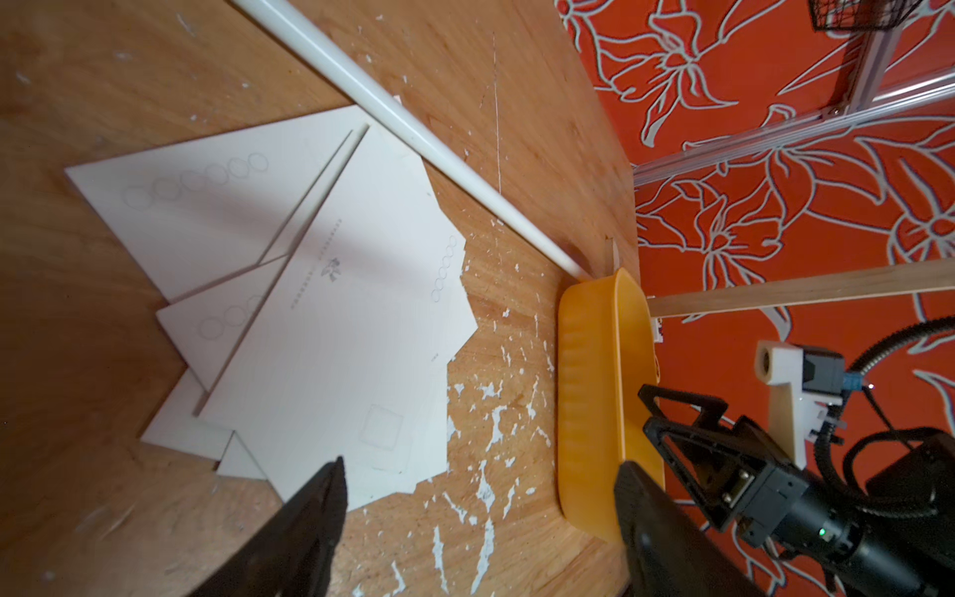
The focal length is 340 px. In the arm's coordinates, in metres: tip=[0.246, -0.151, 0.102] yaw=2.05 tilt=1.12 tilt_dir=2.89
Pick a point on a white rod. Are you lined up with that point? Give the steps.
White rod: at (296, 32)
Where the gripper would land, going straight down: (323, 447)
Gap right in the image ≈ -0.043 m
Gap up in the image ≈ 0.155 m
Image right, in the arm's axes = (cos(yaw), sin(yaw)) = (cos(2.05), sin(2.05)) = (-0.461, 0.887)
Image up, in the arm's axes = (-sin(yaw), cos(yaw)) = (-0.887, -0.461)
Move = gap right × image right + gap up × image up = -0.043 × (-0.461, 0.887) + 0.155 × (-0.887, -0.461) = (-0.118, -0.110) m
New position = tip + move = (0.246, -0.151) + (-0.118, -0.110) = (0.128, -0.261) m
Length of the move = √((-0.118)² + (-0.110)²) = 0.161 m
Lined up (within 0.02 m)? 0.161 ≥ 0.02, so no
